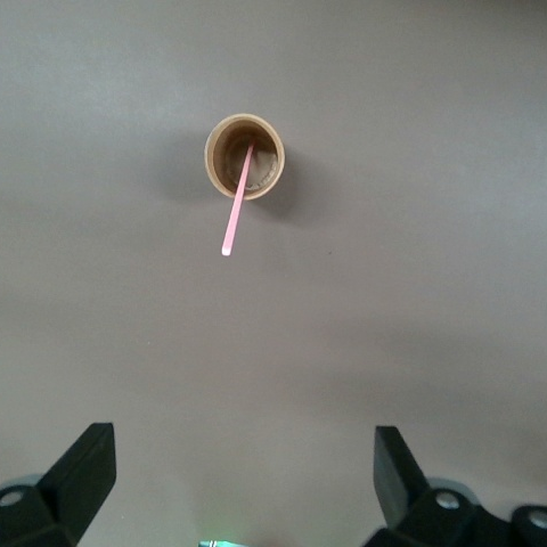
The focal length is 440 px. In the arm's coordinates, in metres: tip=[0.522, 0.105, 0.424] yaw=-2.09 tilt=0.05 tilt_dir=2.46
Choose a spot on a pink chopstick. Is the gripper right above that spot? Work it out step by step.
Pink chopstick: at (246, 164)
Spot straight below the gripper: (269, 267)
Error right in the picture ≈ -0.023 m
Error up in the picture ≈ 0.126 m
Picture right, in the arm's axes = (cos(yaw), sin(yaw)) = (cos(-2.09), sin(-2.09)) = (-0.496, -0.868)
Picture up, in the arm's axes = (-sin(yaw), cos(yaw)) = (0.868, -0.496)
Move = error right × picture right + error up × picture up = -0.023 × (-0.496, -0.868) + 0.126 × (0.868, -0.496) = (0.121, -0.043) m
Target = tip + move = (0.522, 0.105) + (0.121, -0.043) = (0.643, 0.062) m
Distance to move = √(0.121² + (-0.043)²) = 0.128 m
Lined up (within 0.02 m)? 0.128 ≥ 0.02, so no
